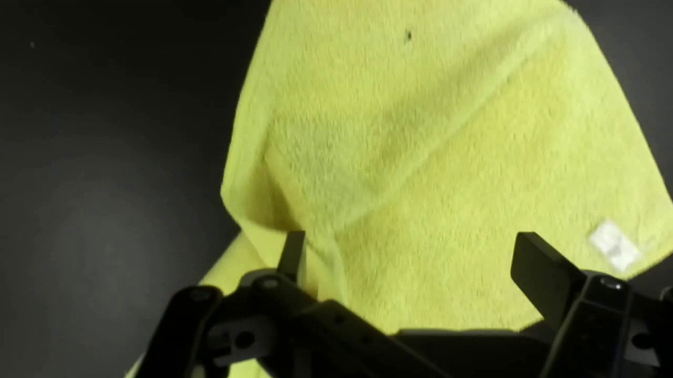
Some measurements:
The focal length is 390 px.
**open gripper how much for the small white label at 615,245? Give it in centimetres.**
1.9 centimetres

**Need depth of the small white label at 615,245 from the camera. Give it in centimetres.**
25.2 centimetres

